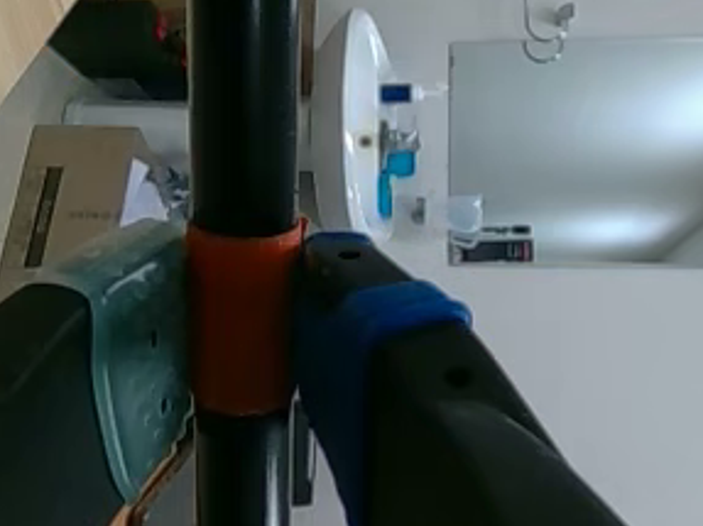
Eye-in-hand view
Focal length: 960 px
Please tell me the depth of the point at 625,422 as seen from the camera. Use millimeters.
2345 mm

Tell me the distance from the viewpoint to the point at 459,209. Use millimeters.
2364 mm

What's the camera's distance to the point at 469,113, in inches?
98.7 in

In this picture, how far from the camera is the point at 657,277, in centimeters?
238.3 cm

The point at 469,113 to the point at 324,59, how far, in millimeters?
502 mm

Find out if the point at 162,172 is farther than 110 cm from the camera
Yes

